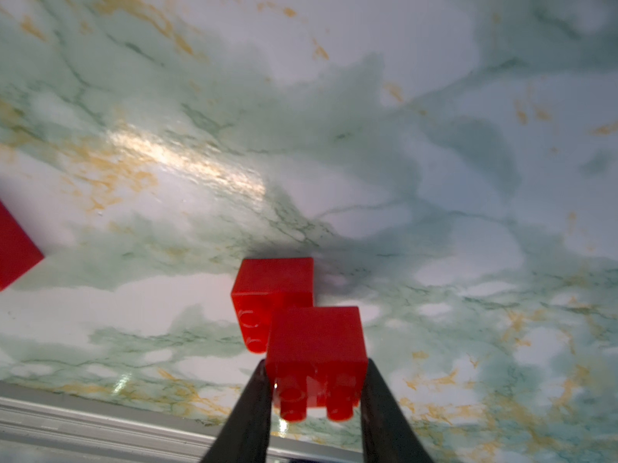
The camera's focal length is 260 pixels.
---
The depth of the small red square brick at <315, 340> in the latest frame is 8.6 centimetres.
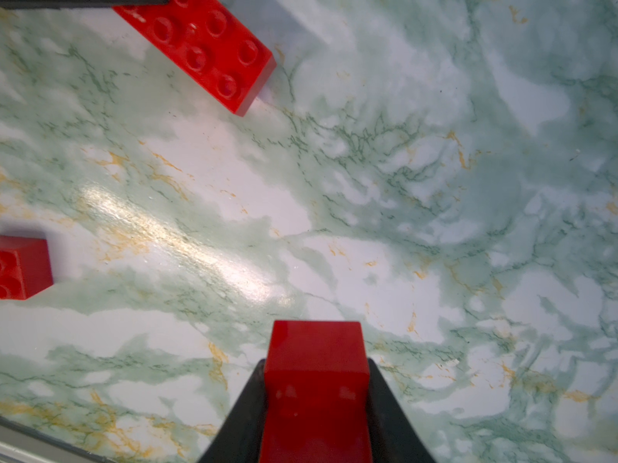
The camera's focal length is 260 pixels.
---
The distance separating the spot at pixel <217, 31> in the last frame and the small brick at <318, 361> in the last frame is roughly 13.2 centimetres.
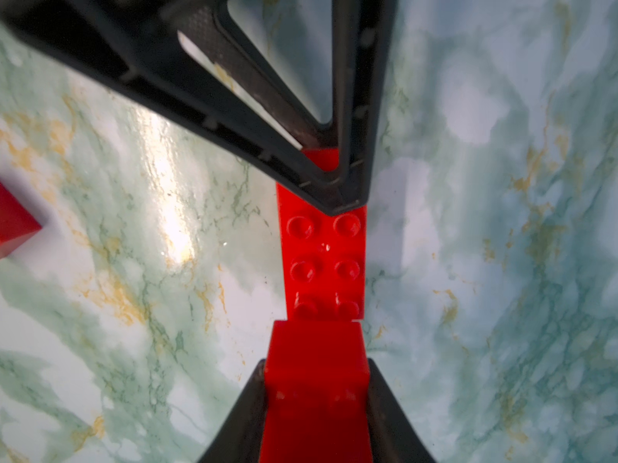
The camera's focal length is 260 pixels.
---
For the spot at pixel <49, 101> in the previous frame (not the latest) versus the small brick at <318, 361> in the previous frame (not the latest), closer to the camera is the small brick at <318, 361> in the previous frame (not the latest).
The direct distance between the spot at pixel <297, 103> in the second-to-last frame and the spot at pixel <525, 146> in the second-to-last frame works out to 15.3 centimetres.
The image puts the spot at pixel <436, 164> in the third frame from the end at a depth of 9.1 centimetres.
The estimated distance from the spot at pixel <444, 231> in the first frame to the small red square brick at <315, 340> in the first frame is 6.6 centimetres.
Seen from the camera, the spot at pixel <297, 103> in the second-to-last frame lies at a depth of 15.8 centimetres.
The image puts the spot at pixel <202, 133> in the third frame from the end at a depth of 8.7 centimetres.
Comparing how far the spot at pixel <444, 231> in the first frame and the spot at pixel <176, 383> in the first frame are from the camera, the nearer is the spot at pixel <444, 231> in the first frame.
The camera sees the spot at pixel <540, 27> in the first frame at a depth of 7.0 centimetres.
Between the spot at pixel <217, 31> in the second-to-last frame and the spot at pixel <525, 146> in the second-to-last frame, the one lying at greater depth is the spot at pixel <525, 146> in the second-to-last frame.
